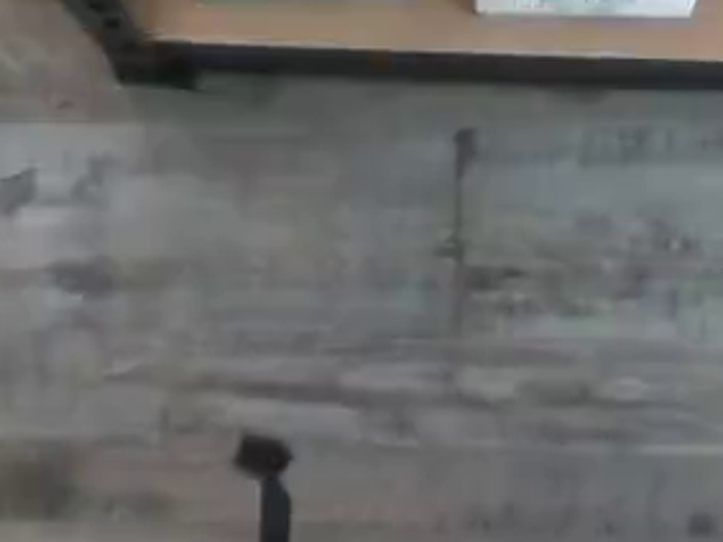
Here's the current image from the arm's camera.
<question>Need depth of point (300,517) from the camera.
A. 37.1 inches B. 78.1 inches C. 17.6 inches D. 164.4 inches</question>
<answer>A</answer>
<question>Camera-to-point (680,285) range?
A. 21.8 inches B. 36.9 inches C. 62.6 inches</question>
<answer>B</answer>
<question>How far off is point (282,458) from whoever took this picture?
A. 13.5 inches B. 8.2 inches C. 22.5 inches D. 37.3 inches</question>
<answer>D</answer>
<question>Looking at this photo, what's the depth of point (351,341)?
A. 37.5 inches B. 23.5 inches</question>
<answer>A</answer>
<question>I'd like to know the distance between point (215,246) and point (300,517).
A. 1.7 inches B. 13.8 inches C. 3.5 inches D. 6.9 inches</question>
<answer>D</answer>
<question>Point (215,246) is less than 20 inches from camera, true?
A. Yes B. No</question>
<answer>B</answer>
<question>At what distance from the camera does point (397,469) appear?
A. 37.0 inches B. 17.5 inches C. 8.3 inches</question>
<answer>A</answer>
